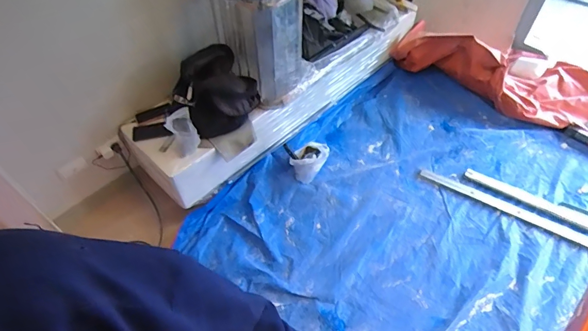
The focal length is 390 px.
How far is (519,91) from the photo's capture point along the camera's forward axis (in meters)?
2.496

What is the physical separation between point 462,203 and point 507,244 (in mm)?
277

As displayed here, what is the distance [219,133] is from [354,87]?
99.5cm

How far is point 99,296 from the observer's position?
202mm

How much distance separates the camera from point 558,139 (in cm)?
227.1

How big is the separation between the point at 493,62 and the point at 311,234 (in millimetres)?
1510

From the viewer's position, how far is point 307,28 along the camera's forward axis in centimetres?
179.2

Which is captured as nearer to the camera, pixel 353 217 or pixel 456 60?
pixel 353 217

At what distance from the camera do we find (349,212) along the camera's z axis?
200.1 cm

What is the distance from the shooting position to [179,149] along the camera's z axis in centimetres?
166.6

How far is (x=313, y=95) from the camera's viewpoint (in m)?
2.080

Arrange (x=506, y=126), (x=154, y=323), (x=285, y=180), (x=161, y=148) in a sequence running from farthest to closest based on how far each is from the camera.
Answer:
1. (x=506, y=126)
2. (x=285, y=180)
3. (x=161, y=148)
4. (x=154, y=323)

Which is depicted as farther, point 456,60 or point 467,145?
point 456,60

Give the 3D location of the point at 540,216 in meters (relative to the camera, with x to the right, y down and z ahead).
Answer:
(1.227, 0.255, 1.945)

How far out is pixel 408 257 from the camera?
1821 mm

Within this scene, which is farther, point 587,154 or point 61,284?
point 587,154

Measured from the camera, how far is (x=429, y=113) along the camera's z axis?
7.977 feet

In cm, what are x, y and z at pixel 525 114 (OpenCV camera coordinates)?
(134.9, -29.9, 227.6)

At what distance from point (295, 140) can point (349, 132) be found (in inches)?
14.92

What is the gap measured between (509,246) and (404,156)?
0.670 m

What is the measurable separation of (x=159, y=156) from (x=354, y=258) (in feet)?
3.245

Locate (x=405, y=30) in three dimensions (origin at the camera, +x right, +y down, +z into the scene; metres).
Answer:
(0.692, -0.842, 2.433)

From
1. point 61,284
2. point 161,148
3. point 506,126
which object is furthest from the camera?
point 506,126
